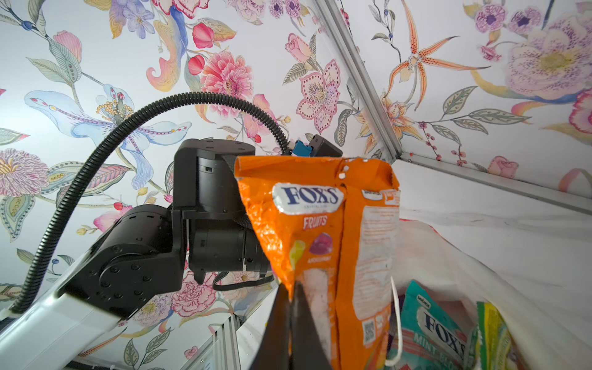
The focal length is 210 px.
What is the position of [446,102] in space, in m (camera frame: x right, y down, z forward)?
(0.347, -0.154, 0.456)

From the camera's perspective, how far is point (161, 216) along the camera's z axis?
0.208 metres

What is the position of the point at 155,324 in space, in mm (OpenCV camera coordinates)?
(-384, 395, 595)

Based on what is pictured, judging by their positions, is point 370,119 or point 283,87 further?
point 370,119

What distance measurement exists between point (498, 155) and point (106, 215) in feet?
2.857

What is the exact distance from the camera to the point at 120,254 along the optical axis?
0.164m

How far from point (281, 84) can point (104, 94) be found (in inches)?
14.88

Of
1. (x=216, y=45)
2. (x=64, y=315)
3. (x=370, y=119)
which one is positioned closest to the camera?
(x=64, y=315)

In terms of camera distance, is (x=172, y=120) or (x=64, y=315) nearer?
(x=64, y=315)

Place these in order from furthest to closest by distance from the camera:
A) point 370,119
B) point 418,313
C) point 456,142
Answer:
point 370,119, point 456,142, point 418,313

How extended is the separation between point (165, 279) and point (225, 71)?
1.440ft

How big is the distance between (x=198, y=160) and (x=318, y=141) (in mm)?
109

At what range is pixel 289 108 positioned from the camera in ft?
1.828

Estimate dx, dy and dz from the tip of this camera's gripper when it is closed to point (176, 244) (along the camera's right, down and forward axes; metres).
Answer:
(-0.098, 0.003, 0.082)

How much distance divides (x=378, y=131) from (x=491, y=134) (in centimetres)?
28.7

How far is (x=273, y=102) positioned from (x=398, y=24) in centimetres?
30.8

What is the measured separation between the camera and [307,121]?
58.4 centimetres

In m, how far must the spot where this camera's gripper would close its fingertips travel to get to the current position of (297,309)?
0.022

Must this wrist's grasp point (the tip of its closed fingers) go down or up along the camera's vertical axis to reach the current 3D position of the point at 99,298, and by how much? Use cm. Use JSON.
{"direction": "down", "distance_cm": 3.8}

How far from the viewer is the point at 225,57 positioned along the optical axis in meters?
0.474

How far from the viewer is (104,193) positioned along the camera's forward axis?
46.0 centimetres

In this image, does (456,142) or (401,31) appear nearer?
(401,31)

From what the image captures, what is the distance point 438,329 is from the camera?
0.933 ft

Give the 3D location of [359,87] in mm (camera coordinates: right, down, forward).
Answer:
(204, -243, 598)

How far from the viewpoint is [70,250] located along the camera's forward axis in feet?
1.519

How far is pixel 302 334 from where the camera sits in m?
0.065

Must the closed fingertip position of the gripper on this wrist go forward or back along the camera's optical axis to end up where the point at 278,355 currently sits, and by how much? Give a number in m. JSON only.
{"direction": "back", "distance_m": 0.037}
